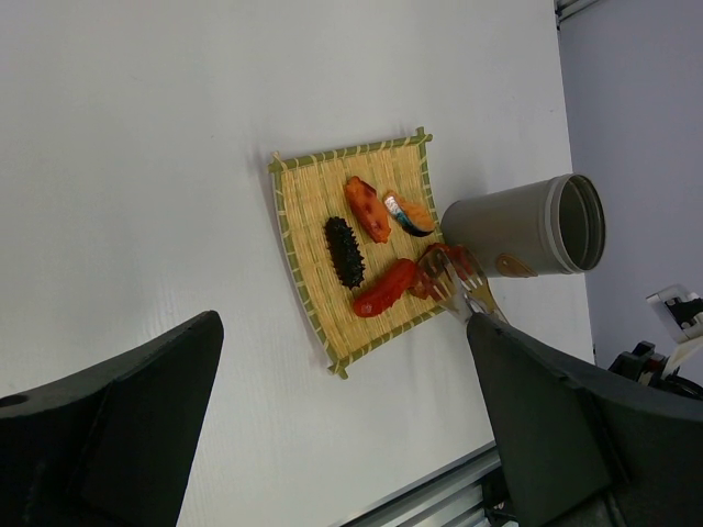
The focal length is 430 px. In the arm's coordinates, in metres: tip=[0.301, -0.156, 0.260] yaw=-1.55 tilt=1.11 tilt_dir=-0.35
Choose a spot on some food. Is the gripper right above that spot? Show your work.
Food: pixel (369, 211)
Going straight down, the gripper lands at: (172, 319)
Error right in the picture ≈ 0.181 m
Error up in the picture ≈ 0.113 m
Picture right, in the arm's axes = (cos(yaw), sin(yaw)) = (cos(-1.55), sin(-1.55)) = (0.021, -1.000)
Picture up, in the arm's axes = (-sin(yaw), cos(yaw)) = (1.000, 0.021)
Move = error right × picture right + error up × picture up = 0.181 × (0.021, -1.000) + 0.113 × (1.000, 0.021) = (0.117, -0.179) m
Goal = tip + move = (0.301, -0.156) + (0.117, -0.179) = (0.418, -0.335) m
Distance to move = √(0.117² + (-0.179)²) = 0.214 m
Lined up (within 0.02 m)? 0.214 ≥ 0.02, so no
